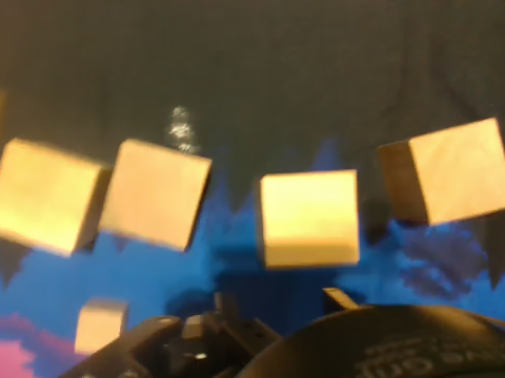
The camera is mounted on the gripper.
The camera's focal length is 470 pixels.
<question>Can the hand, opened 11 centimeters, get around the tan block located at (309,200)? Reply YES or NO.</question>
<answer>YES</answer>
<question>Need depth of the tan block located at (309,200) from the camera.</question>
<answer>12.2 inches</answer>
